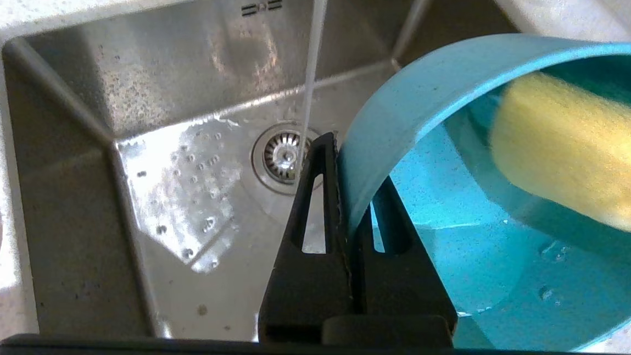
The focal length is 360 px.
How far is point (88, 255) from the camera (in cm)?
33.1
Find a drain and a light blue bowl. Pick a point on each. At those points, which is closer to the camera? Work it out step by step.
Drain: at (276, 147), depth ≈ 52.2 cm
Light blue bowl: at (586, 282), depth ≈ 14.3 cm
Compare the depths: 14.3 < 52.2
Answer: light blue bowl
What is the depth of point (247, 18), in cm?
40.3
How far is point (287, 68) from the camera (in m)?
0.507
